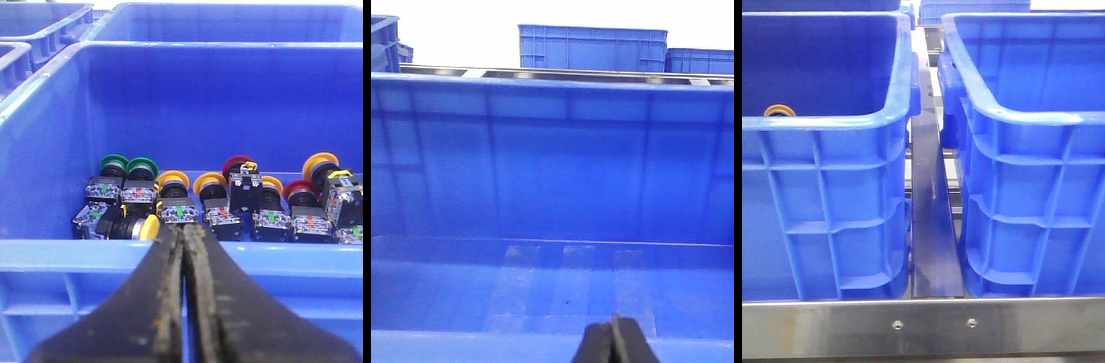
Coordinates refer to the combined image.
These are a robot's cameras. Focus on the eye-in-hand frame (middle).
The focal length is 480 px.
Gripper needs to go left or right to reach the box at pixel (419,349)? left
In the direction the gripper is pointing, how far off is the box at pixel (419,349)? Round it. 4 cm
